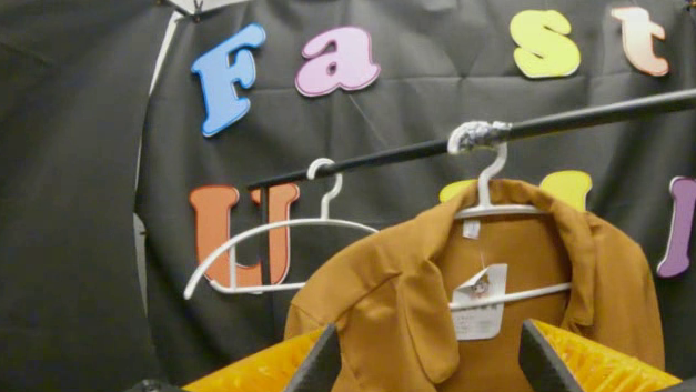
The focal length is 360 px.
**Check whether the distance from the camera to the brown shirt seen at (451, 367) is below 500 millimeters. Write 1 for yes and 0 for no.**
1

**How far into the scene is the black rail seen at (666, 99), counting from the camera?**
16.6 centimeters.

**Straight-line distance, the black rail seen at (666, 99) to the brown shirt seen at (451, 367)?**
29.6 centimeters.

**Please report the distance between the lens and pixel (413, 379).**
25.3 centimeters.

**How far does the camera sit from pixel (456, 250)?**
28.6 centimeters.

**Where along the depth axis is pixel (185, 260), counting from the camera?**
82.9 centimeters.

